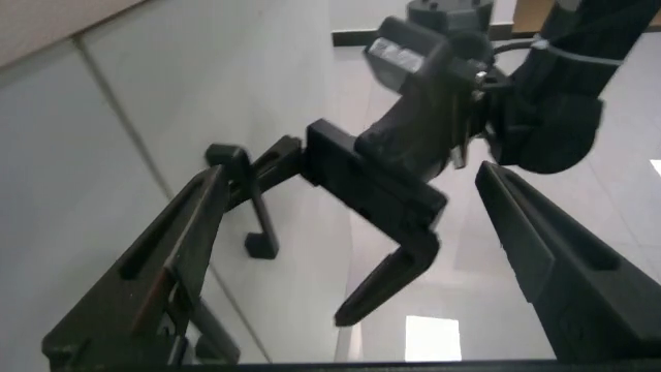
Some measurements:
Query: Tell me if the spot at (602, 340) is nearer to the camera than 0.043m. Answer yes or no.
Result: no
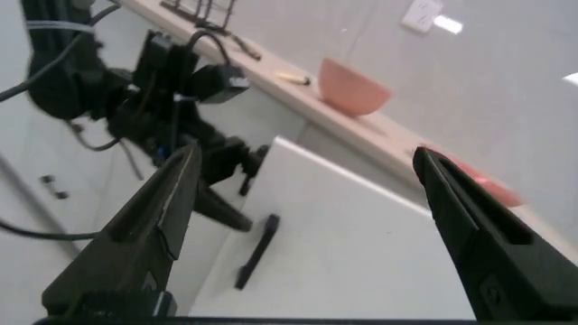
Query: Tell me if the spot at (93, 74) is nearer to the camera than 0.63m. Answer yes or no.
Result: yes
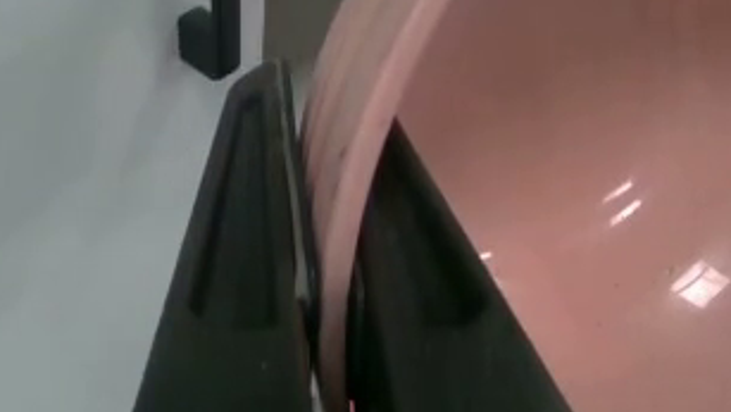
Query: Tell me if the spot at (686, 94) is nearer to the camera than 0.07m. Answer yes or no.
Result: no
